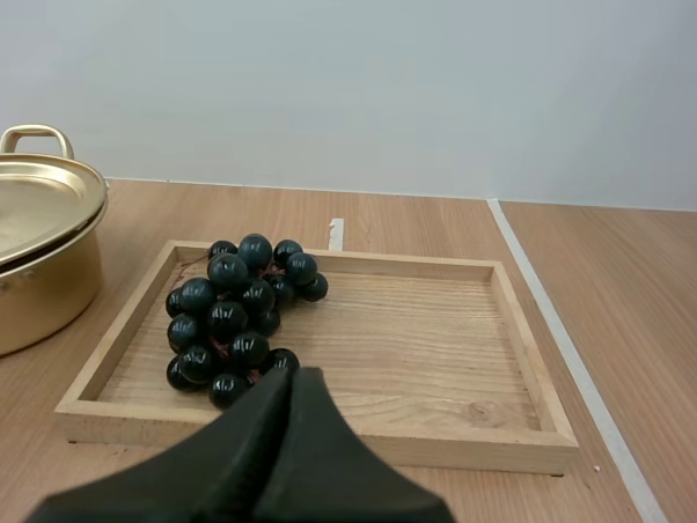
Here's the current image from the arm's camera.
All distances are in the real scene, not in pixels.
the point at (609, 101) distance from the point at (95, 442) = 493 mm
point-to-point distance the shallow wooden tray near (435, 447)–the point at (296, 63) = 347 mm
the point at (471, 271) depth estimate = 346 mm
